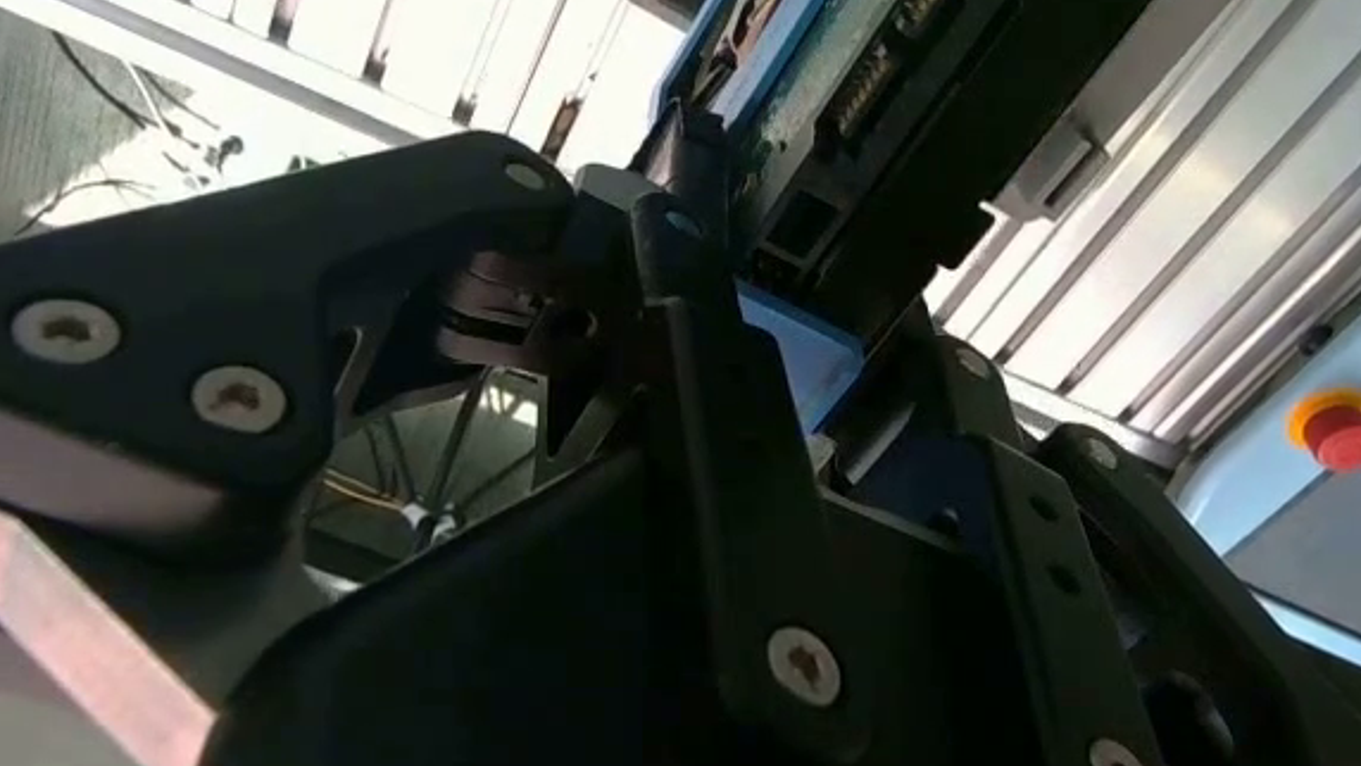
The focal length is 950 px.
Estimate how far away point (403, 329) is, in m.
0.102
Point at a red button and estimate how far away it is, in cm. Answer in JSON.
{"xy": [1345, 441], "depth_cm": 41.8}
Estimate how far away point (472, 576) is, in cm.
6.7
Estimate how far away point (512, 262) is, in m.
0.107
